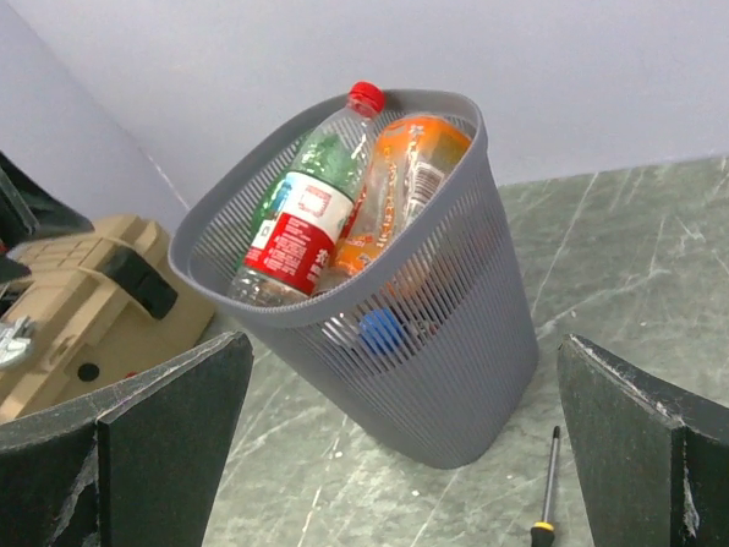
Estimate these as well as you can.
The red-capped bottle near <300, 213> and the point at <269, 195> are 3.5 inches apart.
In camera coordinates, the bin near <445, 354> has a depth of 16.9 inches.
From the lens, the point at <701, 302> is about 20.8 inches away.
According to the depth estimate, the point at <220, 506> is 25.2 inches from the camera.
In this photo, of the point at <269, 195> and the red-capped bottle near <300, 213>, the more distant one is the point at <269, 195>.
